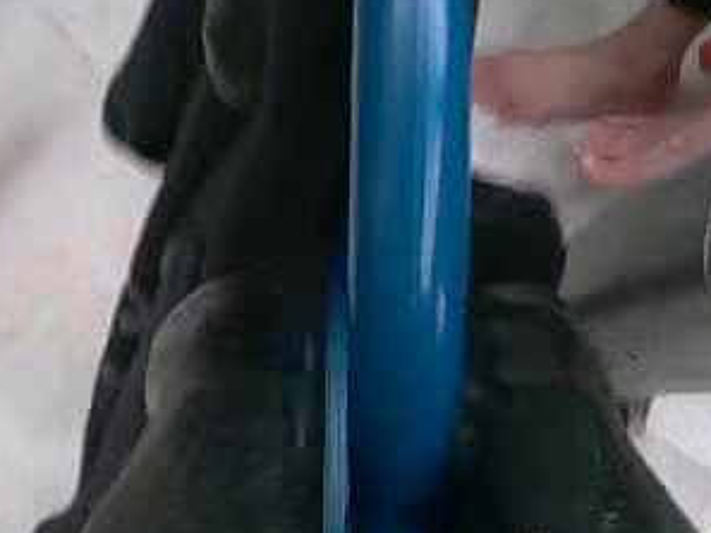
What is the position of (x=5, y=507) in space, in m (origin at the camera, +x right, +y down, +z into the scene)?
(-0.287, 0.199, 0.760)

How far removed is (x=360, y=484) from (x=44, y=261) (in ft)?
2.758

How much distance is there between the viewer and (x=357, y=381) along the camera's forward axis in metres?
0.073

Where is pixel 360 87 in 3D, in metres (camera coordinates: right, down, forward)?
(0.000, -0.013, 0.073)

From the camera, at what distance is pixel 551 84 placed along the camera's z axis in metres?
1.051

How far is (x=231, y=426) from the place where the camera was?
2.65 inches

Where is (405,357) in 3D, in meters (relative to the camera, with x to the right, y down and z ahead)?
(0.004, 0.007, 0.071)

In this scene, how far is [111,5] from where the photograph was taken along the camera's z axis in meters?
1.000

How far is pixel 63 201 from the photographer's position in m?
0.893

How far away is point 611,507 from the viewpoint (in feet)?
0.210

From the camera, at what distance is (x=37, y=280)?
85.4cm

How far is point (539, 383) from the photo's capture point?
7.5 centimetres

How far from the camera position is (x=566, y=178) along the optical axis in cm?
104.2
